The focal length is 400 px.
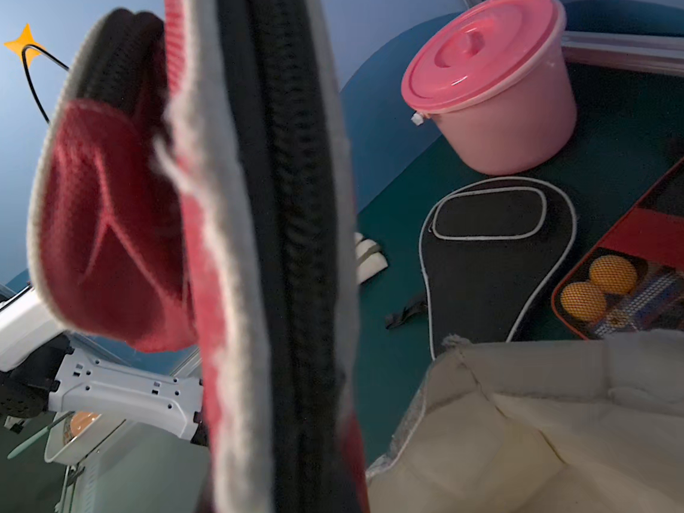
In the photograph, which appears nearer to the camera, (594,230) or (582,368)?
(582,368)

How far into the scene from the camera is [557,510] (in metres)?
0.433

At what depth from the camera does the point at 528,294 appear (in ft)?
1.782

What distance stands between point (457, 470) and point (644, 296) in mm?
303

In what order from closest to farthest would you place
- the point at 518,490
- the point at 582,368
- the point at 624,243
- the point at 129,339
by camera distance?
the point at 129,339 → the point at 582,368 → the point at 518,490 → the point at 624,243

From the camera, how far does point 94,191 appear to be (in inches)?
2.88

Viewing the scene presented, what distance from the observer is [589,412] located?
0.796 ft

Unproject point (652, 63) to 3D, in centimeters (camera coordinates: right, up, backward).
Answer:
(38.9, 23.7, -59.9)

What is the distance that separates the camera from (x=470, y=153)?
66.1 cm

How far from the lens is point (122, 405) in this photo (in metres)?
0.478

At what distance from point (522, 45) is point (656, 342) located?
444mm

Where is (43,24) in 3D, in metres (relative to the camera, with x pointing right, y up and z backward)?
(-0.472, 0.344, -0.524)

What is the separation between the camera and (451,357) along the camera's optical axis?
0.813 feet

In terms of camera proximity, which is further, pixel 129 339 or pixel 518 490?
pixel 518 490

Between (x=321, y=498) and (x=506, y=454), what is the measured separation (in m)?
0.320

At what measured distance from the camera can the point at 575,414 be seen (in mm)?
246

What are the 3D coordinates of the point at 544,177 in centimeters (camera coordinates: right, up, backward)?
(28.1, 11.2, -65.4)

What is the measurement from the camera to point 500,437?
0.320 meters

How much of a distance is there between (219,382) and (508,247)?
0.572 meters

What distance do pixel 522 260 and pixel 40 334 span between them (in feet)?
1.892

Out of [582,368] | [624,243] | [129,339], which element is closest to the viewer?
[129,339]

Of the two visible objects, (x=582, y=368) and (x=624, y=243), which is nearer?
(x=582, y=368)

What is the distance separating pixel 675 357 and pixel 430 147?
0.671 meters
